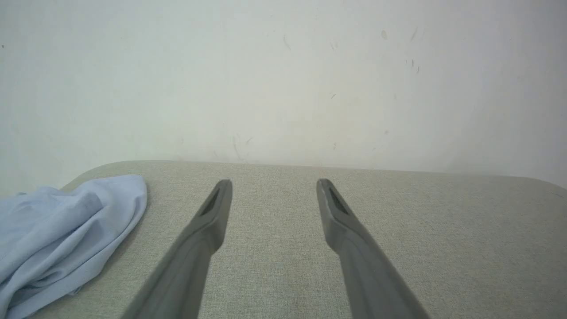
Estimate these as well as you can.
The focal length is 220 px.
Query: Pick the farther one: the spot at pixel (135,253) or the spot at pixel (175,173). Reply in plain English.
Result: As for the spot at pixel (135,253) and the spot at pixel (175,173), the farther away is the spot at pixel (175,173).
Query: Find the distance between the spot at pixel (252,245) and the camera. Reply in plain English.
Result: The spot at pixel (252,245) has a depth from the camera of 26.0 centimeters.
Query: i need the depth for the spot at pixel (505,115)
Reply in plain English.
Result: The camera depth at the spot at pixel (505,115) is 53.1 centimeters.
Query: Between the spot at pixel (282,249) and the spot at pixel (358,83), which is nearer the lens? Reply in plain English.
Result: Of the spot at pixel (358,83) and the spot at pixel (282,249), the lower depth value goes to the spot at pixel (282,249).
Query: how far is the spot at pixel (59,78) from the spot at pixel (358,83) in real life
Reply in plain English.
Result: In the real scene, the spot at pixel (358,83) and the spot at pixel (59,78) are separated by 70.5 centimeters, point to point.
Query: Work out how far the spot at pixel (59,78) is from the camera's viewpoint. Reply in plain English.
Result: From the viewpoint of this photo, the spot at pixel (59,78) is 49.1 centimeters away.
